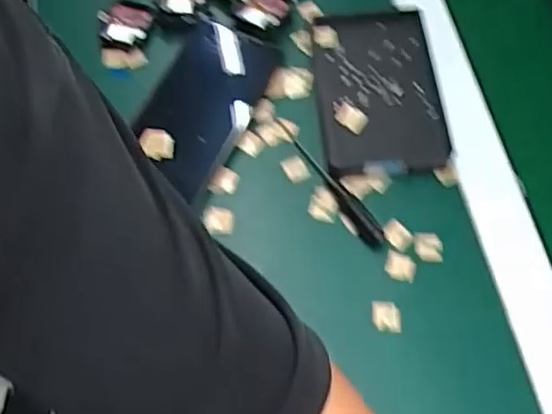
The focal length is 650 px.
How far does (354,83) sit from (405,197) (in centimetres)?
9.6

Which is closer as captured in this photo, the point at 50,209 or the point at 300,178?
the point at 50,209

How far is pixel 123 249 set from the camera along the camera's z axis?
0.231 m

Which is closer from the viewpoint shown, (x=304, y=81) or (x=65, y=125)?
(x=65, y=125)

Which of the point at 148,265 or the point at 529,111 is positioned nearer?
the point at 148,265

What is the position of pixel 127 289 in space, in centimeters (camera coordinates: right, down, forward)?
(-5.4, 3.0, 23.6)

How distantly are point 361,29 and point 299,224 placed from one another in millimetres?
169

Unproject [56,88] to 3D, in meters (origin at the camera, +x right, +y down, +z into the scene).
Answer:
(-0.070, -0.038, 0.206)

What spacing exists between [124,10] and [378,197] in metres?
0.256

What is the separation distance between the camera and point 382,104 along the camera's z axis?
0.491m

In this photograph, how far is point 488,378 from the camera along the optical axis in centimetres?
48.8

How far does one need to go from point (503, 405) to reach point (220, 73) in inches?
13.32

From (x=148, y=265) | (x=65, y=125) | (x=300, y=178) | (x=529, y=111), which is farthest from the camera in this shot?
(x=529, y=111)

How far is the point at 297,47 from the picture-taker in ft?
1.700

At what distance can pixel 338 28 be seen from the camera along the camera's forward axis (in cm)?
51.7

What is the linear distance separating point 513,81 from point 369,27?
13.60 inches

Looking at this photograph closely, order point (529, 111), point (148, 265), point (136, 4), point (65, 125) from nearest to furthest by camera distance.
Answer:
point (65, 125), point (148, 265), point (136, 4), point (529, 111)

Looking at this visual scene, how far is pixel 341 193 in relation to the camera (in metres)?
0.462

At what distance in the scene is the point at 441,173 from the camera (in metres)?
0.474

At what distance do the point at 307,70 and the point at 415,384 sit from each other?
0.261 m

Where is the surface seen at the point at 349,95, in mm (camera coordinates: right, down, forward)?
(56, -84, 490)

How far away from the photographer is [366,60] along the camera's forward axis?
0.499 meters

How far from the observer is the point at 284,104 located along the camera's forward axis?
0.499 meters
